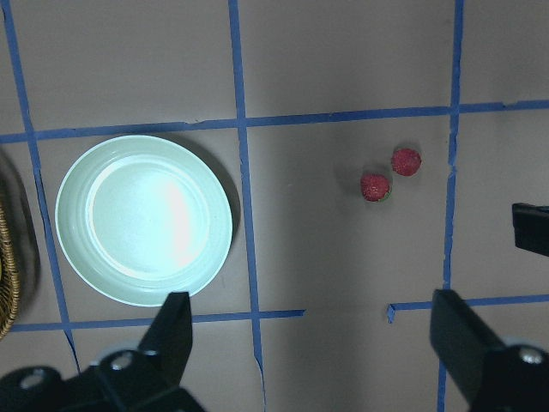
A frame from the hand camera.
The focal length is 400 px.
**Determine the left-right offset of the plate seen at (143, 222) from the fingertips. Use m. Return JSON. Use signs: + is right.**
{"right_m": -0.180}

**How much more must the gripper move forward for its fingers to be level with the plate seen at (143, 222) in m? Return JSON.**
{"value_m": 0.305}

